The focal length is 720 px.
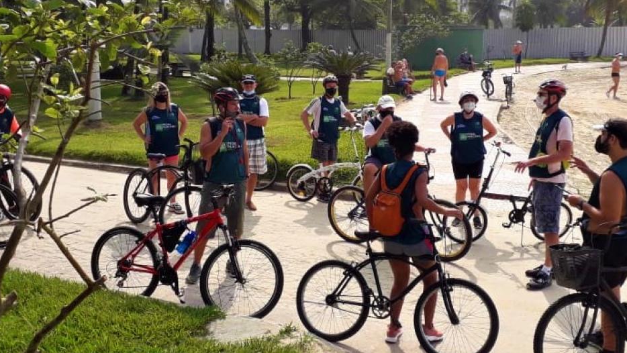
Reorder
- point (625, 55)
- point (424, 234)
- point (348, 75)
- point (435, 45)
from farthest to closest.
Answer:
point (625, 55) > point (435, 45) > point (348, 75) > point (424, 234)

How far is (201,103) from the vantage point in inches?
909

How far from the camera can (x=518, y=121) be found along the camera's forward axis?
18956 millimetres

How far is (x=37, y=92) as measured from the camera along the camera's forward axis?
3031mm

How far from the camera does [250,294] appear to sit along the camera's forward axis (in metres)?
6.11

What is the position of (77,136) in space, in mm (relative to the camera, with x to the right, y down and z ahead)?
(-5030, -854, 15467)

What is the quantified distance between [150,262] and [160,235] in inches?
13.0

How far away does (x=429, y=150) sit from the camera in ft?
26.9

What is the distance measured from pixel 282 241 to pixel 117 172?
5.18m

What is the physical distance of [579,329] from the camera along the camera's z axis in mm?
4790

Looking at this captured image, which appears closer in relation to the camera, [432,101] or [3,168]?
[3,168]

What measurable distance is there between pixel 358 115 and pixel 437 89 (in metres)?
13.8

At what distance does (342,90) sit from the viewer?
20.6 meters

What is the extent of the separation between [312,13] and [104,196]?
4271 centimetres

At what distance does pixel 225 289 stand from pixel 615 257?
308cm

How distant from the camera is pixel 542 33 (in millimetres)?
48461

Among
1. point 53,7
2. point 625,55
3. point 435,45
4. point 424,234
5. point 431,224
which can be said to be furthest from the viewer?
point 625,55

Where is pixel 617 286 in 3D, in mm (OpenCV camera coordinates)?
(2090, 753, 4946)

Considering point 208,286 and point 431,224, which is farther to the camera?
point 431,224

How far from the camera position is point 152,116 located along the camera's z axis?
8963 mm

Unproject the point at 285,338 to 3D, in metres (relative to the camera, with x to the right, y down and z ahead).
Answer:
(-0.20, 1.16, 5.21)

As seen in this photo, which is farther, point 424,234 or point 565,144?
point 565,144

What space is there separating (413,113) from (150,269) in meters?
14.3
